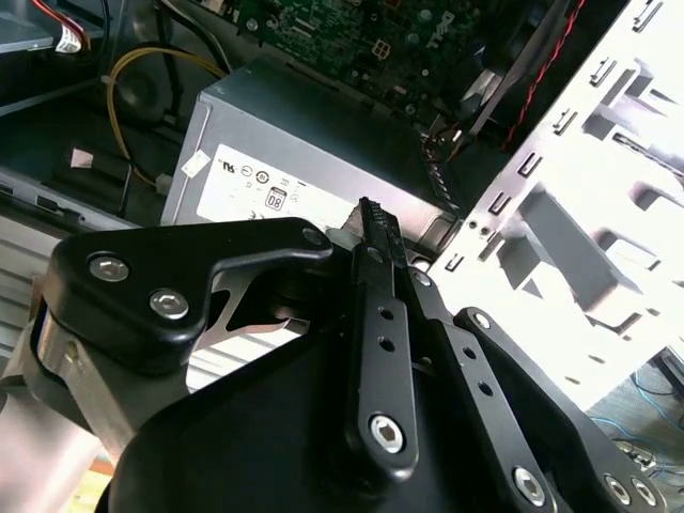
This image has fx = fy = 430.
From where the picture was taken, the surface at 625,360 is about 48.0 cm away.
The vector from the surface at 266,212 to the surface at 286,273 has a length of 11.8 cm.
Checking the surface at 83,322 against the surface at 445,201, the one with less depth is the surface at 83,322.
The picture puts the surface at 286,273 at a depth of 11.0 cm.
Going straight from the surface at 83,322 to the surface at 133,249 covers 1.7 cm.
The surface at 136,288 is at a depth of 7.5 cm.
